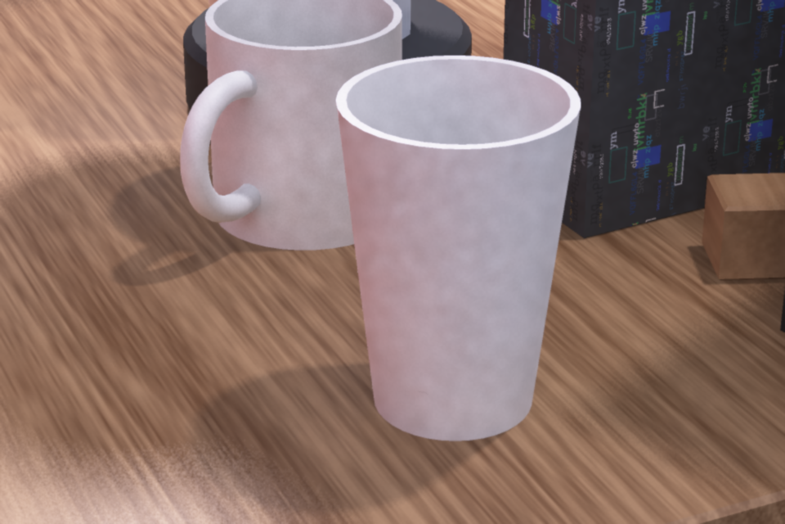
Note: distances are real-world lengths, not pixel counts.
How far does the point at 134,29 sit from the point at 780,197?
14.60 inches

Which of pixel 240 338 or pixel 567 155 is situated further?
pixel 240 338

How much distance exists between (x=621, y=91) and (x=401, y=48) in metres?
0.08

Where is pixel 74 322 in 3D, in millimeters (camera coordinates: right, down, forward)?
(-111, 21, 667)

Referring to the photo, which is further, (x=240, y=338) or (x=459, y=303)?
(x=240, y=338)

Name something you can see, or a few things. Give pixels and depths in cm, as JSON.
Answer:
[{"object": "cup", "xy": [455, 233], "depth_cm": 55.7}]

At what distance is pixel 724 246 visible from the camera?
2.258 ft

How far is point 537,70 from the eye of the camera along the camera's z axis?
596 millimetres

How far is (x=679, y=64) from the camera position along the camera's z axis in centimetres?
71.3

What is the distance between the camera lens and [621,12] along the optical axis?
0.69 meters

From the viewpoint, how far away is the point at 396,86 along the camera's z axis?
602mm

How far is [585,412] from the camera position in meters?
0.61

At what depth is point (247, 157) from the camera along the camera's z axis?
0.71 meters

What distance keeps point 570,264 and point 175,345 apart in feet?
0.50

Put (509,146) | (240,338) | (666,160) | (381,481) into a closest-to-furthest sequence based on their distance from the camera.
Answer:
(509,146)
(381,481)
(240,338)
(666,160)

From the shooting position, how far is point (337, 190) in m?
0.71

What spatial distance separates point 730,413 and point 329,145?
182 millimetres

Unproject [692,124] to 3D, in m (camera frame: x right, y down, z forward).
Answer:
(0.115, -0.053, 0.728)
